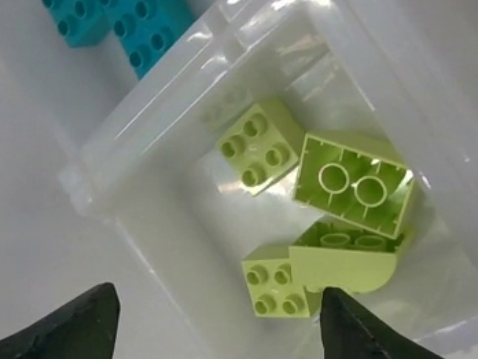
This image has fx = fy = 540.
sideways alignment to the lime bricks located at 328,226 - Right 4.7 cm
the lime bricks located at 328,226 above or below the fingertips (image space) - Above
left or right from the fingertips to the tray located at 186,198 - Left
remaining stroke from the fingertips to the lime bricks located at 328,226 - 7.9 cm
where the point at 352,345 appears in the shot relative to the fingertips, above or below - Below
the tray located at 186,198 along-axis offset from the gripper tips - 11.9 cm
